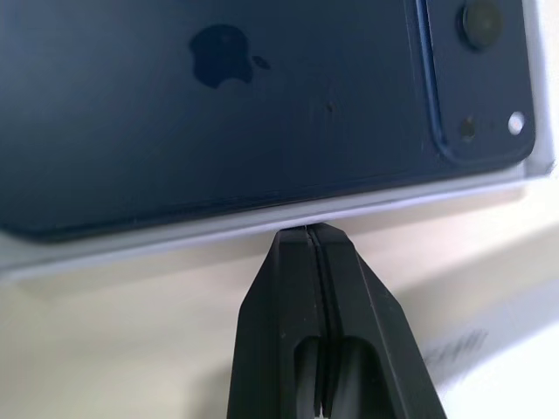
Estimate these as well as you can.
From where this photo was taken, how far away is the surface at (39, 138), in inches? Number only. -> 2.9
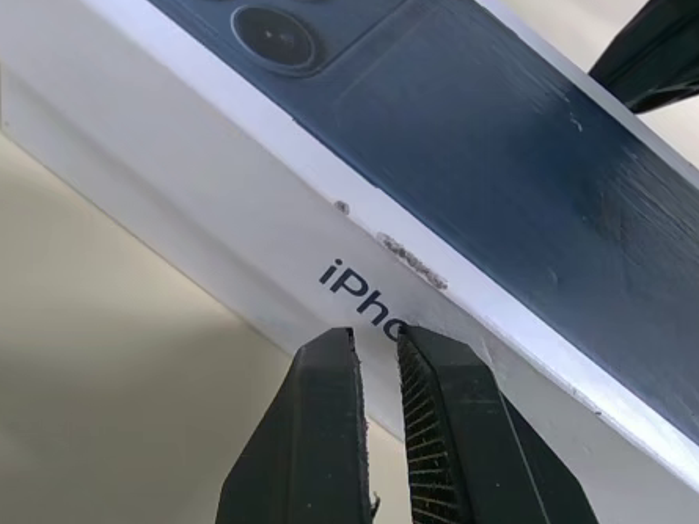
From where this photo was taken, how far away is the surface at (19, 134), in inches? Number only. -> 5.0
